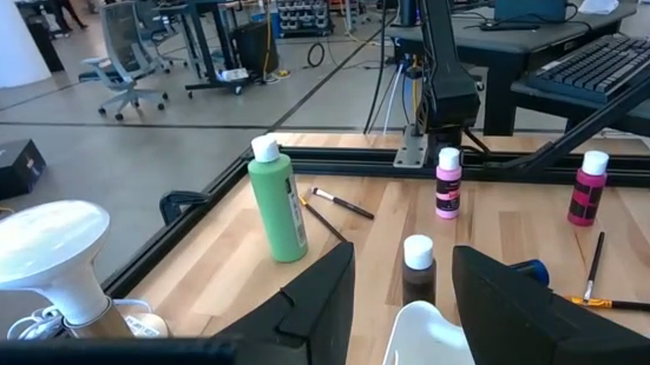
What depth would a depth sensor at the camera report for the green bottle at 269,170?
A: 0.426 m
B: 0.839 m
A: 0.426 m
What width must the gripper clear to close on the green bottle at 269,170?
A: 0.047 m
B: 0.024 m
A: 0.047 m
Give me the range from the camera to the pink bottle at 592,172.
A: 0.232 m
B: 0.470 m
C: 0.115 m
B: 0.470 m
